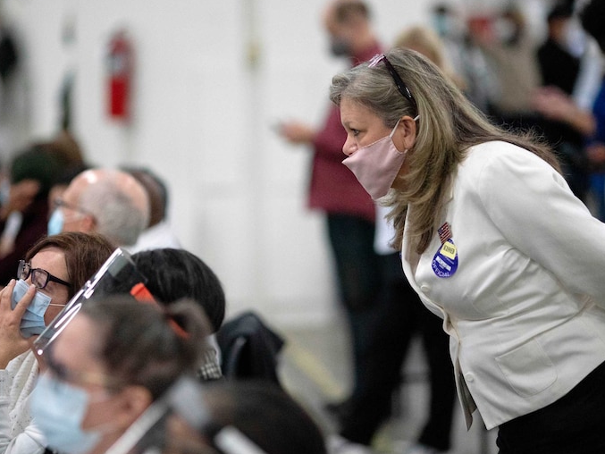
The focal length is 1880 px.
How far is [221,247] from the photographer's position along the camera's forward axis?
1431cm

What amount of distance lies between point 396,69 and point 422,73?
70 mm

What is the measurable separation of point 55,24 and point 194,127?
2.52m

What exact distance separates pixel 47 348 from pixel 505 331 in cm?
100

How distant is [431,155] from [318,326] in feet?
34.2

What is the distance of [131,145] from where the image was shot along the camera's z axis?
14.6 meters

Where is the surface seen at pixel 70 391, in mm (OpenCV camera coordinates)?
(-394, 279, 3178)

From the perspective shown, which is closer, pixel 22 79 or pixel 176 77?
pixel 176 77

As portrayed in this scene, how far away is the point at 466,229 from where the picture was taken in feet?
13.3

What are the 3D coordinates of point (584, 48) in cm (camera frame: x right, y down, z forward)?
(202, -128, 1346)

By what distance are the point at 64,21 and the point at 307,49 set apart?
2453mm

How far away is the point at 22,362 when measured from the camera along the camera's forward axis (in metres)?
4.63

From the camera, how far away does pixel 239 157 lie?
14.2 m

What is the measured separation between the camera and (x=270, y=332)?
18.4ft

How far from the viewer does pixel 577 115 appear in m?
9.01

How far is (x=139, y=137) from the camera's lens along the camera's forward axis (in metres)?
14.5

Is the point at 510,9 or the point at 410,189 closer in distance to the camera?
the point at 410,189

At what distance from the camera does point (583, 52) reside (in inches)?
532

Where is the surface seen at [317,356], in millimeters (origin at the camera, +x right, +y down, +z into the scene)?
(102, 866, 12586)

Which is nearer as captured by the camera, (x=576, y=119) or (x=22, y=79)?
(x=576, y=119)

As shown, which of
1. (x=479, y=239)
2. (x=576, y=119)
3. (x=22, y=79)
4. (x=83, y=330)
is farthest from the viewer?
(x=22, y=79)

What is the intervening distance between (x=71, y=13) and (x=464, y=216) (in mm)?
11358

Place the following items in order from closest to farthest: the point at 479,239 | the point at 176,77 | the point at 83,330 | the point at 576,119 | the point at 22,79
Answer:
the point at 83,330 → the point at 479,239 → the point at 576,119 → the point at 176,77 → the point at 22,79
